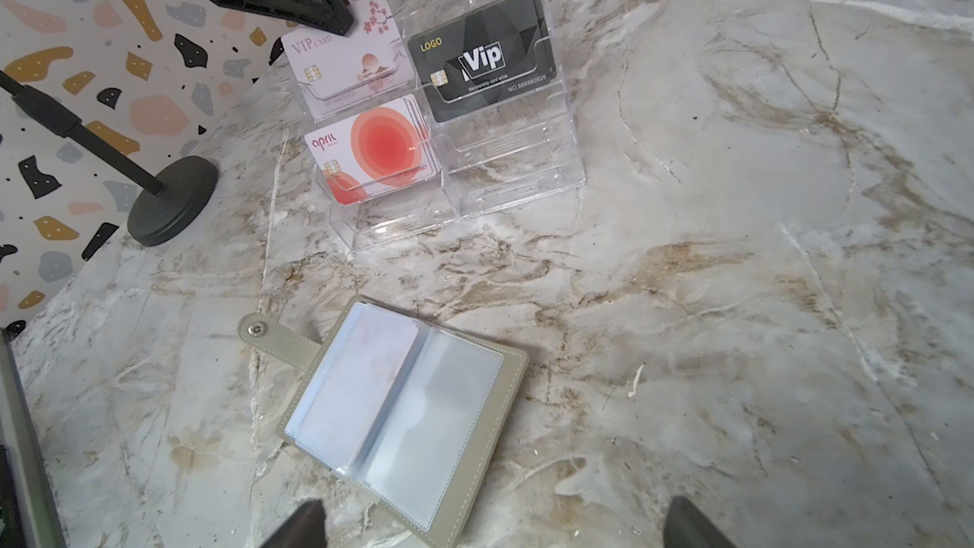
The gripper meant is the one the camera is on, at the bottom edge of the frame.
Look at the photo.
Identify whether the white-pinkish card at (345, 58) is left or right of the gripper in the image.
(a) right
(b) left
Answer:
(b)
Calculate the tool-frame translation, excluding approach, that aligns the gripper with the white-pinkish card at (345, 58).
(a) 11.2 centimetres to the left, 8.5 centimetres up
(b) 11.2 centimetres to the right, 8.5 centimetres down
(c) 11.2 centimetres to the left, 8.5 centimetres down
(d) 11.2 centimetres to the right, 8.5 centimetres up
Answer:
(a)
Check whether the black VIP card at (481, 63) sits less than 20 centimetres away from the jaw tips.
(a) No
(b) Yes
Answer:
(a)
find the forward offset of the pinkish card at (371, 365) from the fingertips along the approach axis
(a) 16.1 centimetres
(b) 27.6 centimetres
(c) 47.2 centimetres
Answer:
(a)
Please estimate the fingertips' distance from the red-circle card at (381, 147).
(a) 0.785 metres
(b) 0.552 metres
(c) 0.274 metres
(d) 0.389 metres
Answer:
(c)
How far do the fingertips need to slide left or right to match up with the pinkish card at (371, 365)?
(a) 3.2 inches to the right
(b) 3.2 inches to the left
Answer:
(b)
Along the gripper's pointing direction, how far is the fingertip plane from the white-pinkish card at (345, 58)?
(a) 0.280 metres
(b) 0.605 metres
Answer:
(a)
